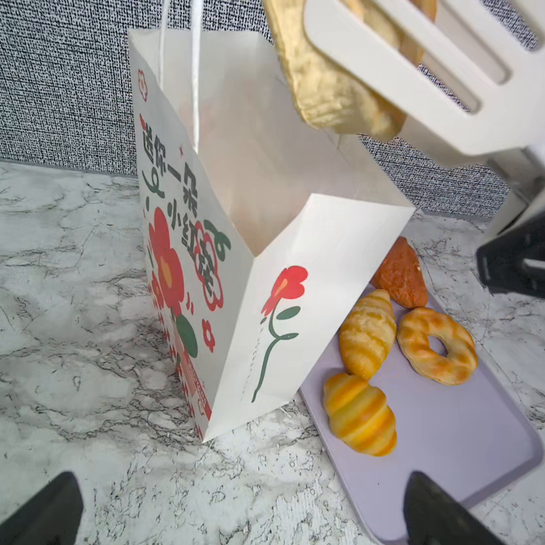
Question: Robot, is the flat lilac tray at column 467, row 444 under 0.2 m from your finger tips? Write 1 for yes and 0 for no.
Answer: 0

